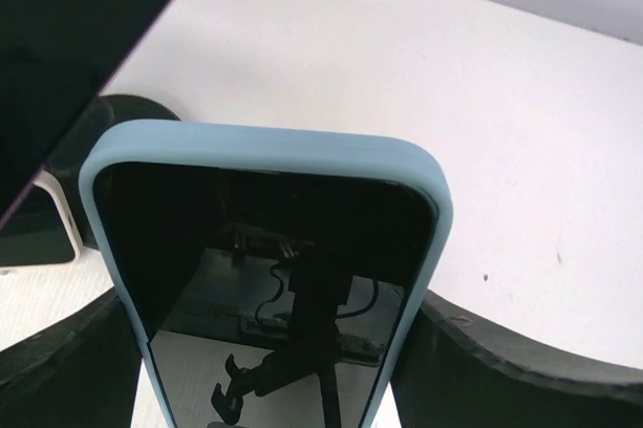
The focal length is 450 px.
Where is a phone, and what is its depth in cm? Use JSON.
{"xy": [271, 230], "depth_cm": 9.6}
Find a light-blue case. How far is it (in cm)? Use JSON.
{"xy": [166, 142], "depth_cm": 8.7}
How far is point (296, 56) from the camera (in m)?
0.338
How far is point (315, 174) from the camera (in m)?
0.085
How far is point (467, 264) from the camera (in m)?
0.318
